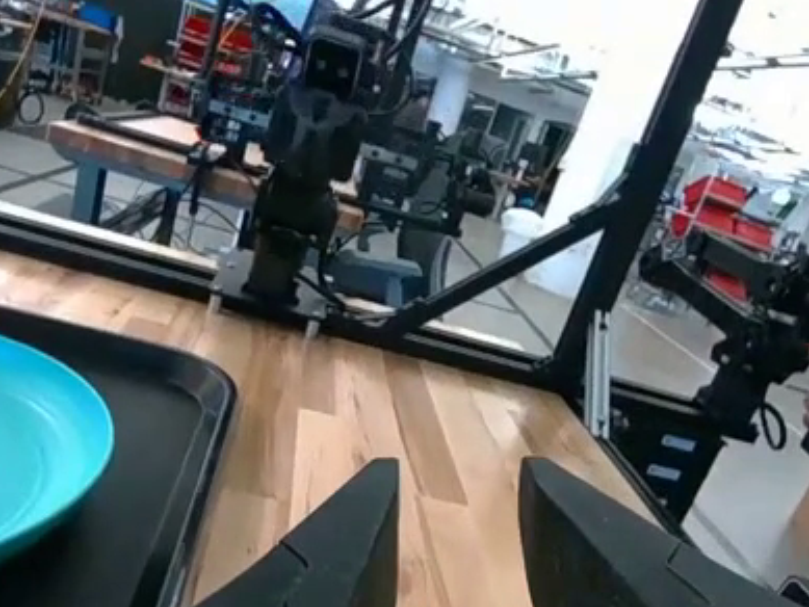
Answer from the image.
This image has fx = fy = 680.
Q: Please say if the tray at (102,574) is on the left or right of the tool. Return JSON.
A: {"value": "left"}
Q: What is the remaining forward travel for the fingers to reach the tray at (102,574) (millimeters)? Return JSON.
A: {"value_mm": 175}
